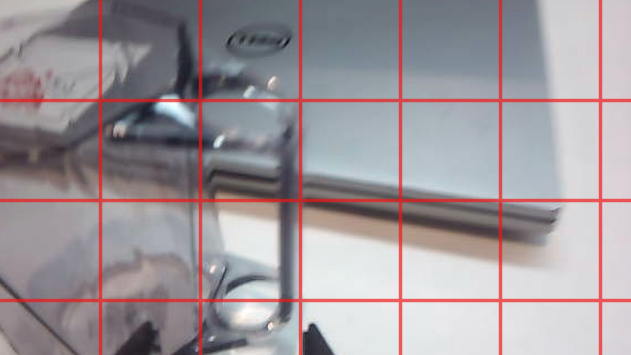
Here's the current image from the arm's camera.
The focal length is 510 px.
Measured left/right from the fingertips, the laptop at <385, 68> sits 62 mm to the right.
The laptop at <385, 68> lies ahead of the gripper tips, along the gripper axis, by 194 mm.
